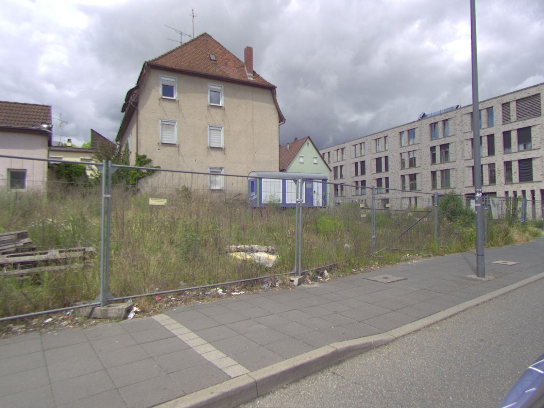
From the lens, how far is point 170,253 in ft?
22.7

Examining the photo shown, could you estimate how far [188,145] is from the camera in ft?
76.6

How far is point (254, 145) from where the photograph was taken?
25.8 meters

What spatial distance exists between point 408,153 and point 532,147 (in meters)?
16.5

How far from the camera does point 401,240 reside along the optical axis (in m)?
10.9

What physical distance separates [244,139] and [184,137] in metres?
4.54

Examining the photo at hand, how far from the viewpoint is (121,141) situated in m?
31.6

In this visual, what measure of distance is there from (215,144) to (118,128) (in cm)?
1047

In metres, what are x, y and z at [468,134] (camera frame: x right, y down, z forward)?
(25.03, -8.52, 43.24)

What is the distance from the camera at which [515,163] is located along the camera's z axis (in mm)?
38505

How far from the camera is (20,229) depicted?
6.77 m

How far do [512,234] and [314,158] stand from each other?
36308mm

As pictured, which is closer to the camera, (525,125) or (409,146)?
(525,125)

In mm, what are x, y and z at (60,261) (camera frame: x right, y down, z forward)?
(-3110, 818, 4932)

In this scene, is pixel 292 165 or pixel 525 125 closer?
pixel 525 125

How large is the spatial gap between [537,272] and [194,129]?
20635 mm

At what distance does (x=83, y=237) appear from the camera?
7202 millimetres

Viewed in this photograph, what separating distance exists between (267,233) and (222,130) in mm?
16180

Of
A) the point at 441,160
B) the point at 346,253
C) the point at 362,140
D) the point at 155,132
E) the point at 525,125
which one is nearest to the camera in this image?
the point at 346,253

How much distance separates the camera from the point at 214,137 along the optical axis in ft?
79.9

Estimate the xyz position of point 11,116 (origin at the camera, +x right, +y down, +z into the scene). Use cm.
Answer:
(-1252, -402, 1602)

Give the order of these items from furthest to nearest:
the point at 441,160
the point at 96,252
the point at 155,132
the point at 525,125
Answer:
the point at 441,160 > the point at 525,125 > the point at 155,132 > the point at 96,252
